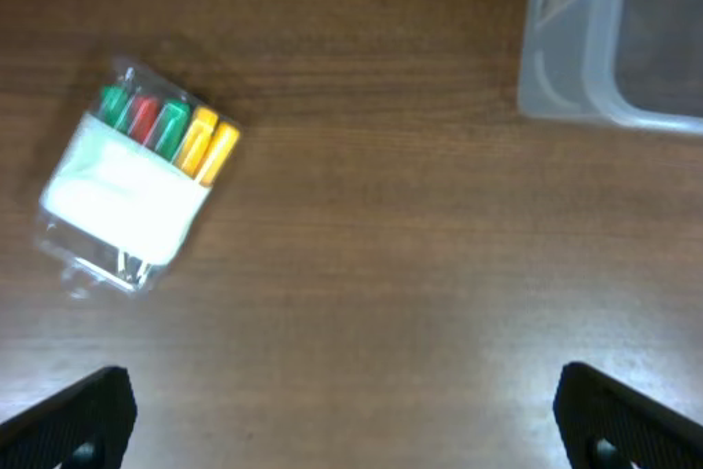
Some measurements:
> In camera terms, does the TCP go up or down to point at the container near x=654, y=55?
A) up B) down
A
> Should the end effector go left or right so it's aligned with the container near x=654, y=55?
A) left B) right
B
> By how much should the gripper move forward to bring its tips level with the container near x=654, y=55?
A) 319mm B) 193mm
B
